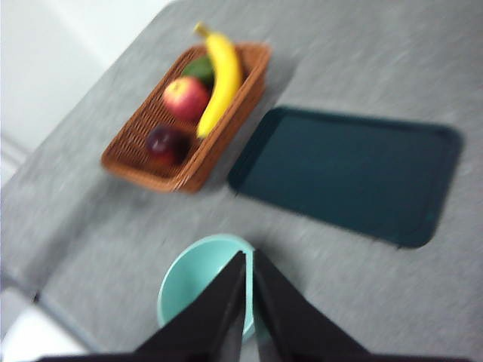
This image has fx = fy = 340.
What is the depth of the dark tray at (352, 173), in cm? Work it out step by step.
True size ≈ 27.2 cm
Edges: (255, 131), (448, 195)
Size in pixels = sqrt((448 - 255)^2 + (195 - 131)^2) = 203 px
Distance = focal length * true size / size in pixels = 340 * 27.2 / 203 = 45.6 cm
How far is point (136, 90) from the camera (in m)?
0.752
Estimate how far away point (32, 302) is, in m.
0.515
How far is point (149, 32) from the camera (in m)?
0.898
